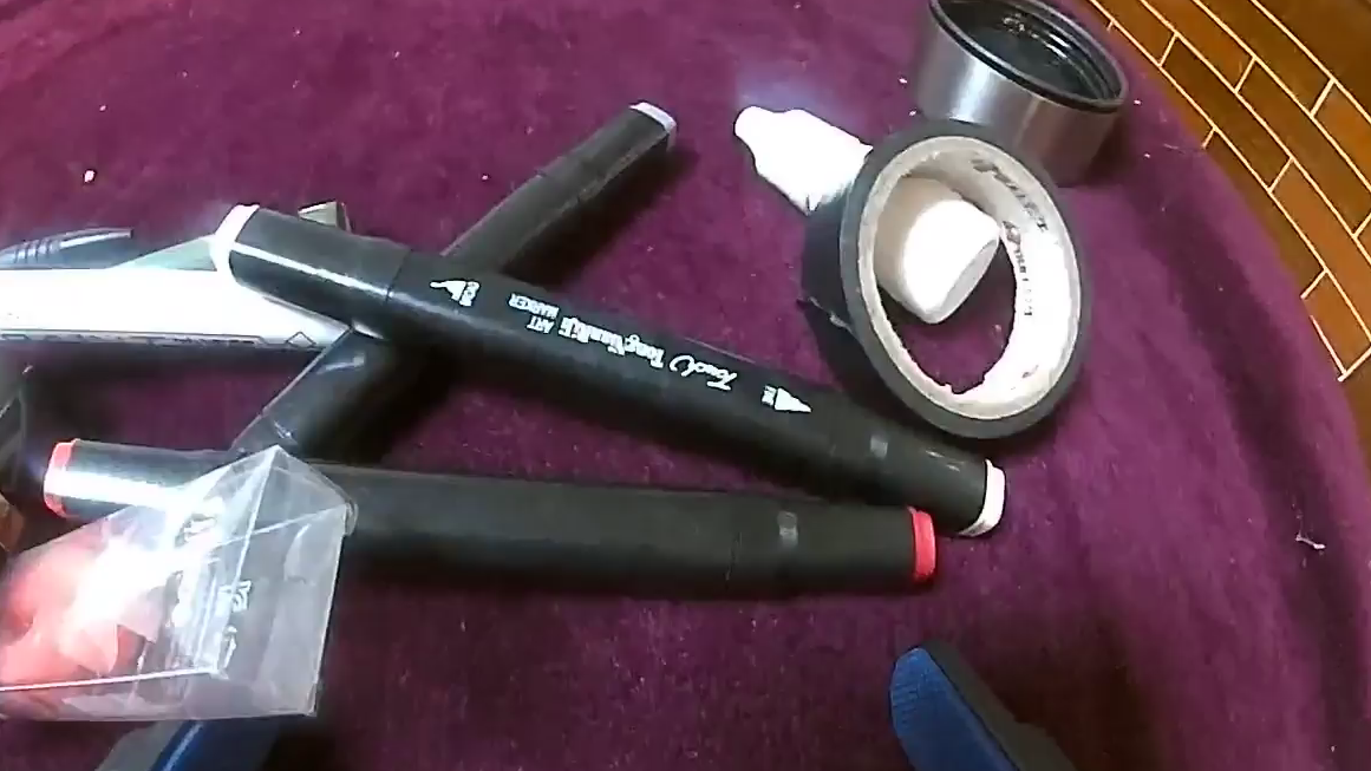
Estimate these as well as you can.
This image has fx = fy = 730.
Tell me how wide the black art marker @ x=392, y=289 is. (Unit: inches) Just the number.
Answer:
0.6
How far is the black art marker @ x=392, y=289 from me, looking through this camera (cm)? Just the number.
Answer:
11.1
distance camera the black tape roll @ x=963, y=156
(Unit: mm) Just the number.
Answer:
116
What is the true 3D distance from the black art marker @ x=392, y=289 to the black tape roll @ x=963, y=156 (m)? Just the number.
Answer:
0.106
